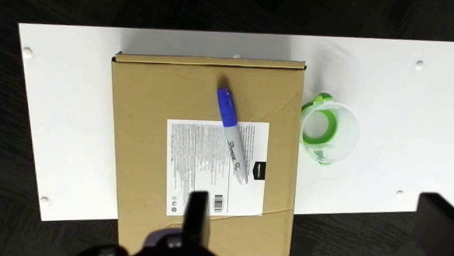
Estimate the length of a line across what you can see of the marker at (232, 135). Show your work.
True size ≈ 14.0 cm
Edges: (222, 88), (243, 184)
Apparent size = sqrt((243 - 222)^2 + (184 - 88)^2) = 98 px
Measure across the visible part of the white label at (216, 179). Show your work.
True size ≈ 13.5 cm
Edges: (215, 215), (218, 121)
Apparent size = sqrt((218 - 215)^2 + (215 - 121)^2) = 94 px
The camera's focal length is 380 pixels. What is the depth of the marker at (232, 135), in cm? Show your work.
Depth = focal length * true size / apparent size = 380 * 14.0 / 98 = 54.3 cm
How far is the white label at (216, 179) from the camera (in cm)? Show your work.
Depth = focal length * true size / apparent size = 380 * 13.5 / 94 = 54.6 cm
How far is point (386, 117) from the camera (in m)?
0.64
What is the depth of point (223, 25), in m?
1.15
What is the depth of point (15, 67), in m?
1.11
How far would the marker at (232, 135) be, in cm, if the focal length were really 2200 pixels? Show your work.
Depth = focal length * true size / apparent size = 2200 * 14.0 / 98 = 314.3 cm
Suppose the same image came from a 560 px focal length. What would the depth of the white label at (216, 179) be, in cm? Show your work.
Depth = focal length * true size / apparent size = 560 * 13.5 / 94 = 80.4 cm
